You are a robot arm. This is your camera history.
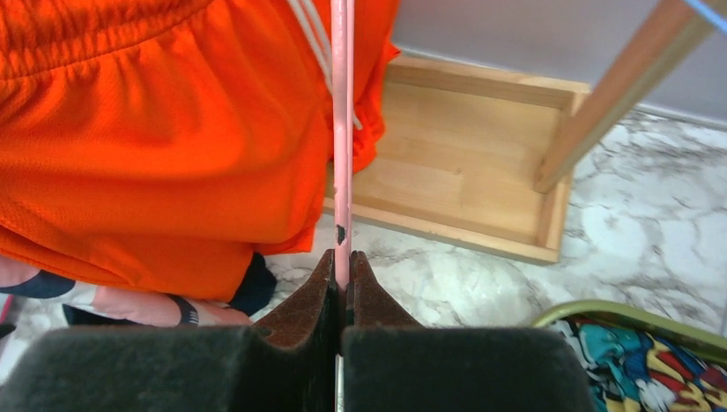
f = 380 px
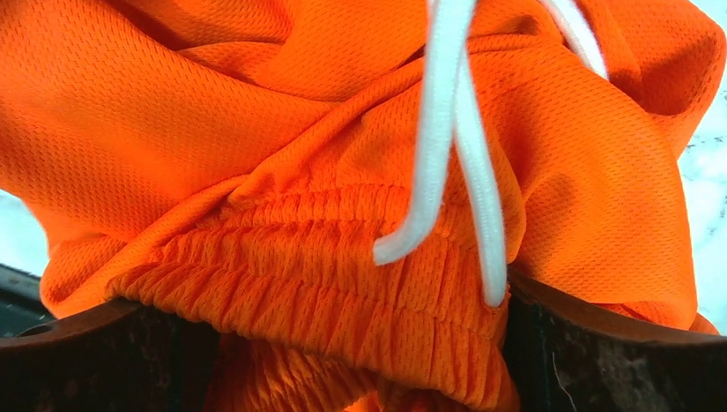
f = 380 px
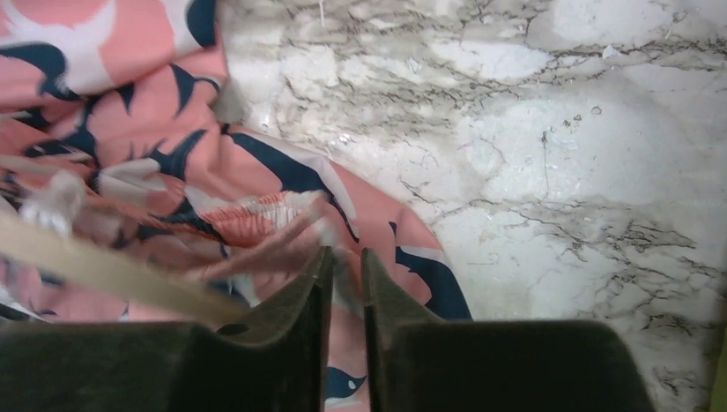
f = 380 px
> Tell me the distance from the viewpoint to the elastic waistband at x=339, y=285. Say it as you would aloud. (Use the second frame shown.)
nine centimetres
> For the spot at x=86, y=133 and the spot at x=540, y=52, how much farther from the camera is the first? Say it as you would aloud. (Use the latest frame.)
four centimetres
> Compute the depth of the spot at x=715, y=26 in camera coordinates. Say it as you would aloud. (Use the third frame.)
twenty-three centimetres
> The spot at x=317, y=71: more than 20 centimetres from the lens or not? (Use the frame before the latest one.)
no
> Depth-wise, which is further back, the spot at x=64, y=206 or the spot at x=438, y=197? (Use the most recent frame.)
the spot at x=438, y=197
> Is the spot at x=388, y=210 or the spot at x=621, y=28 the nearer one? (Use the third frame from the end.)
the spot at x=621, y=28
